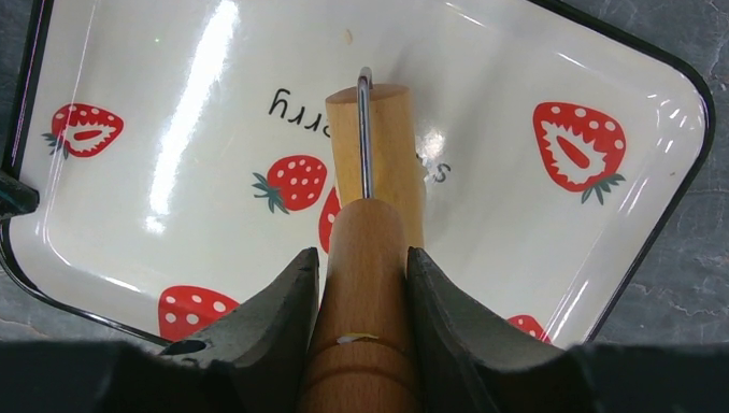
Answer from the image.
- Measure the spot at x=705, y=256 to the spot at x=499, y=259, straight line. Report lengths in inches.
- 5.1 in
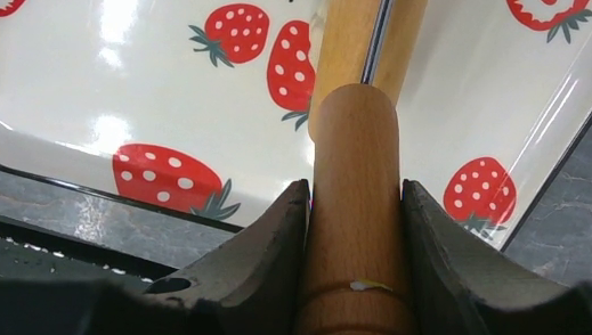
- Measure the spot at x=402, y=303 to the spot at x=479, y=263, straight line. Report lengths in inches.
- 1.2 in
